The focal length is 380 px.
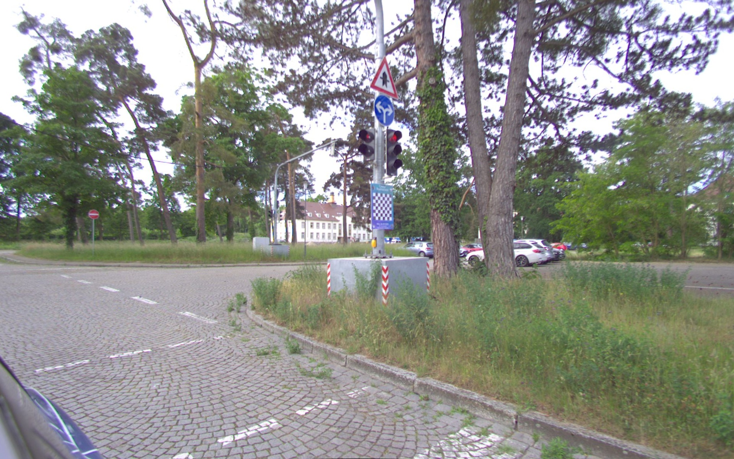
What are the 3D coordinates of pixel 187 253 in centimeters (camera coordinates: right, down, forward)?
(-1153, 159, 2529)

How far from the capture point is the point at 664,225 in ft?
75.0

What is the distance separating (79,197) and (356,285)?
30864 mm

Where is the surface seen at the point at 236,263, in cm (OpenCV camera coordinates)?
(-801, 222, 2449)

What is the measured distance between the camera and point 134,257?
80.9ft

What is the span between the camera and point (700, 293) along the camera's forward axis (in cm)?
678

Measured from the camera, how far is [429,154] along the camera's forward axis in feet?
32.2

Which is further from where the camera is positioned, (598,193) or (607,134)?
(598,193)

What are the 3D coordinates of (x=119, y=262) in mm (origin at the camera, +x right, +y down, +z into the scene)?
(-15356, 2116, 24170)

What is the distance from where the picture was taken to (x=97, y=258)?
2504cm

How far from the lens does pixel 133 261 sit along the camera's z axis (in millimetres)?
24012

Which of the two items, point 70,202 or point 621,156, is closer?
point 621,156

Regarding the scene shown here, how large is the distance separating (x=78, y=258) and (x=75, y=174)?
5601 mm

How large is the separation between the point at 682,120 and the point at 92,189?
32.1 metres

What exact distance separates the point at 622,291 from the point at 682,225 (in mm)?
23446

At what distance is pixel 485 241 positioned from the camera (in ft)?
32.4

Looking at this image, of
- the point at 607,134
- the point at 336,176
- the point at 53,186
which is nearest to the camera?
the point at 607,134

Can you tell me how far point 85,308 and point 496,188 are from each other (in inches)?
395

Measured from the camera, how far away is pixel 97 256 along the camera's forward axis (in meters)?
25.1

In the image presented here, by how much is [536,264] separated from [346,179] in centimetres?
3217

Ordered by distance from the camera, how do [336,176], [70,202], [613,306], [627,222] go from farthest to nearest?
1. [336,176]
2. [70,202]
3. [627,222]
4. [613,306]

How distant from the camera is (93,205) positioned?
28.1m

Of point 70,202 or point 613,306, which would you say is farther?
point 70,202
